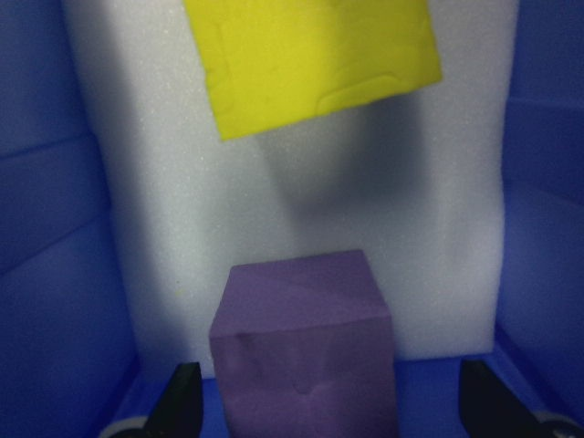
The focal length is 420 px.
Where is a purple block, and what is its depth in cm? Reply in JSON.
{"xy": [305, 347], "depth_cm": 13.6}
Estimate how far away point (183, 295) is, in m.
0.19
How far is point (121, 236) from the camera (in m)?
0.19
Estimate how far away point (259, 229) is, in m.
0.19
